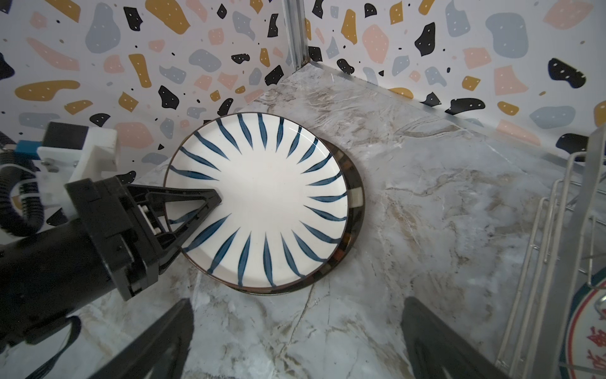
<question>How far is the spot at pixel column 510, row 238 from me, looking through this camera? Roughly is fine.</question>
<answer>approximately 23 centimeters</answer>
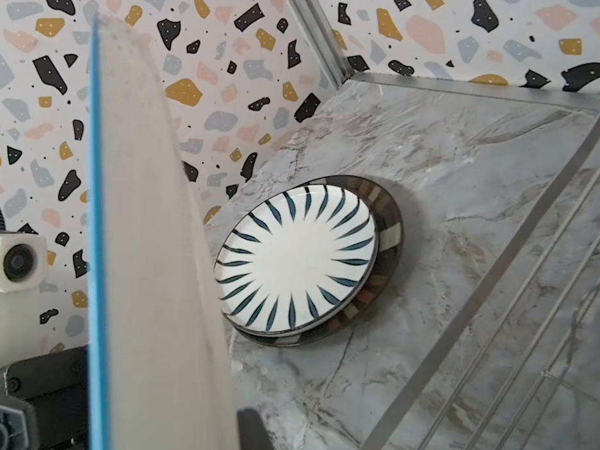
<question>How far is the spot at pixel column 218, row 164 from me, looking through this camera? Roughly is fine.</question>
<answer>approximately 75 centimeters</answer>
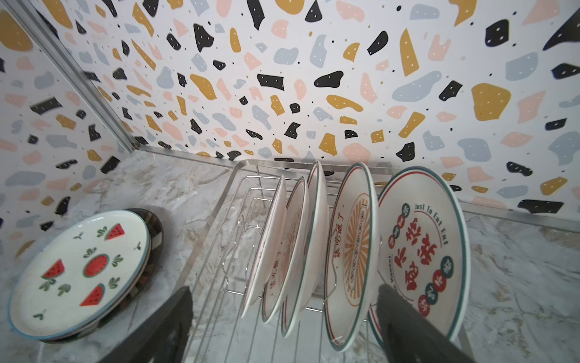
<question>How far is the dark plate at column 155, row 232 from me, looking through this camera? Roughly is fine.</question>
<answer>approximately 41 centimeters</answer>
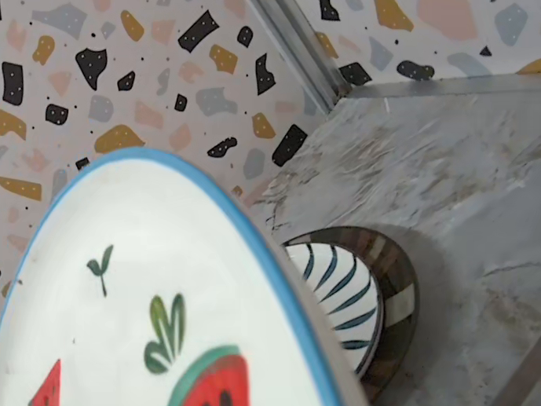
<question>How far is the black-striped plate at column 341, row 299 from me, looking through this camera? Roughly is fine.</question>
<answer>approximately 45 centimeters</answer>
